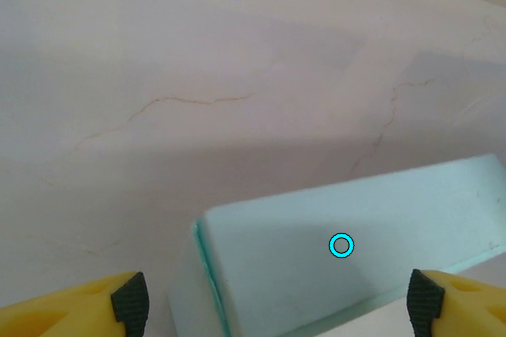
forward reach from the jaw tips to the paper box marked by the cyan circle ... 1.9 centimetres
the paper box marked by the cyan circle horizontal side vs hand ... right
